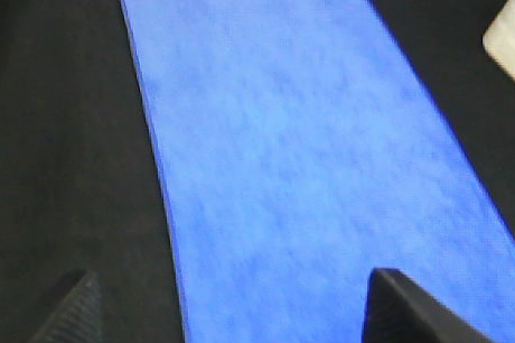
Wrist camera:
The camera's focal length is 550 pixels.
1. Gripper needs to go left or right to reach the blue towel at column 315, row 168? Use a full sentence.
With respect to the fingers, the blue towel is located on the right.
